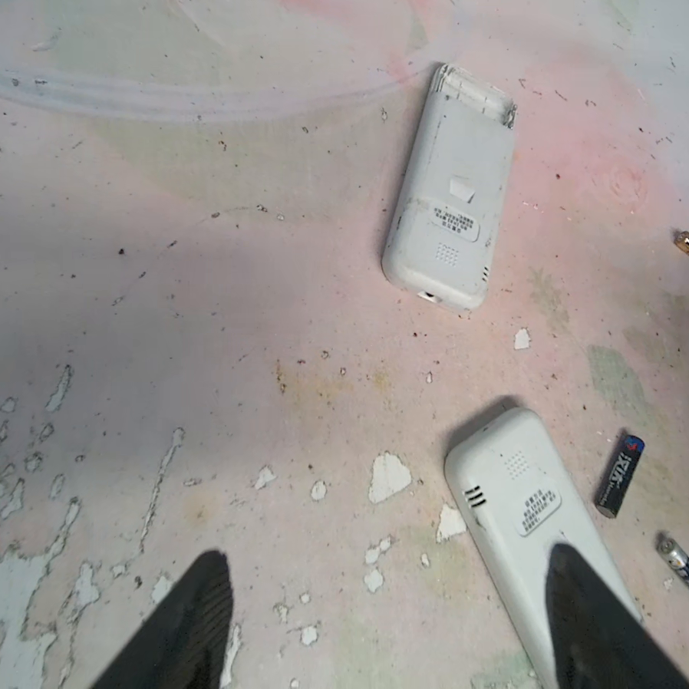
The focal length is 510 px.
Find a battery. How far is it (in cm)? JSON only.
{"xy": [630, 447], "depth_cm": 27.5}
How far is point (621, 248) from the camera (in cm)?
32.7
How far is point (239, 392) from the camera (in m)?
0.217
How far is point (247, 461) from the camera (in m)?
0.210
